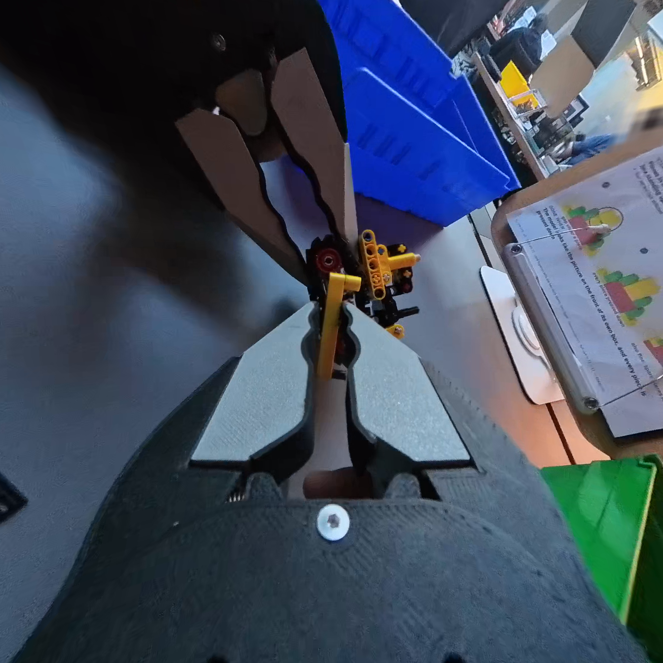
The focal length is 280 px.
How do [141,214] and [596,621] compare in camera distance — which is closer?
[596,621]

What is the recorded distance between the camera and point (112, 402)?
0.438 ft

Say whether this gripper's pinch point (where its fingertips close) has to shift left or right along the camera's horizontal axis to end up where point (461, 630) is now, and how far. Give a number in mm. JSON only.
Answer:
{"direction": "right", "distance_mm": 19}

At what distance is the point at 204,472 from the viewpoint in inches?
2.42

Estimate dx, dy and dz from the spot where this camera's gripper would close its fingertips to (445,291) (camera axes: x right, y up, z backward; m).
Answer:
(0.149, 0.038, -0.210)

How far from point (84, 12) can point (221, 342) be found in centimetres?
15.0

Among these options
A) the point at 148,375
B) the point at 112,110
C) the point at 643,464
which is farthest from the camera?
the point at 643,464

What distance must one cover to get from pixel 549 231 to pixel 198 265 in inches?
15.59

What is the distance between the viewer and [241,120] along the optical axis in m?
0.155

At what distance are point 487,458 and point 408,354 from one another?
0.040 meters

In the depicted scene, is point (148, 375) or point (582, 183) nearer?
point (148, 375)

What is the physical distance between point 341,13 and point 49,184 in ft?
1.192

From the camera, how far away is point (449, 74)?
15.88 inches

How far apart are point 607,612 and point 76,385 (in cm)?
18.3

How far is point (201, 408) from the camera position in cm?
7.7

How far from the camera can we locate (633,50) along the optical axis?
4.230m

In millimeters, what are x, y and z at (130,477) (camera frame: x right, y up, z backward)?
(-44, -31, -60)

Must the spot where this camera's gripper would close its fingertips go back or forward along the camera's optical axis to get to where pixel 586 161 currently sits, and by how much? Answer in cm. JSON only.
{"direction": "forward", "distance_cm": 18.0}

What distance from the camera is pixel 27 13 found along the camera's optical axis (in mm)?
157

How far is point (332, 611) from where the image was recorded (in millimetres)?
40

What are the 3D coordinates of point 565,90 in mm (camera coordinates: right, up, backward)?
(1262, 1296, -1498)

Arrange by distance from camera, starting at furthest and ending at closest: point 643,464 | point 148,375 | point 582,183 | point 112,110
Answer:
point 582,183, point 643,464, point 112,110, point 148,375

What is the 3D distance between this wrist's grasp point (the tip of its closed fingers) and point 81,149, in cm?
17.9

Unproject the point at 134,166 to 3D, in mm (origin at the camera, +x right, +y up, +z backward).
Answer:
(-130, 108, -183)

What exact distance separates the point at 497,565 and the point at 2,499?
163 mm

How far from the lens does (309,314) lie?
0.120 m
